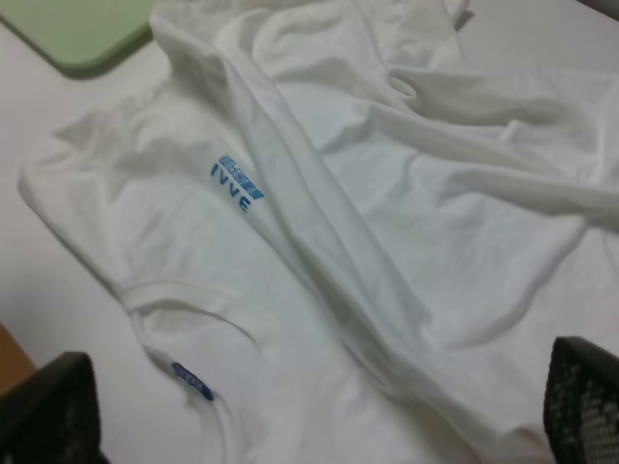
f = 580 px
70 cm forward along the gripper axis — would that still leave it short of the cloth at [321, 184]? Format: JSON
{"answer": false}

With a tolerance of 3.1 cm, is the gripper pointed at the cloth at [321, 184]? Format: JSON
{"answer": false}

